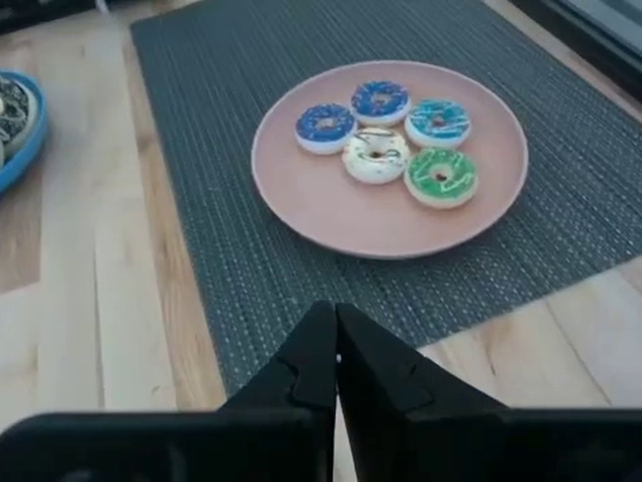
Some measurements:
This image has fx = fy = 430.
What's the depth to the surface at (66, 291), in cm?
About 30 cm from the camera.
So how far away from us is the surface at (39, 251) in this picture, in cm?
33 cm, roughly.
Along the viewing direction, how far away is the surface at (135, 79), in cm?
It's 44 cm away.
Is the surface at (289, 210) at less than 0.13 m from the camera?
no
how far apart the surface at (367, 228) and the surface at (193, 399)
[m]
Around 0.16 m.
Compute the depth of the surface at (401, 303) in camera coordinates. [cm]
It's roughly 28 cm from the lens.
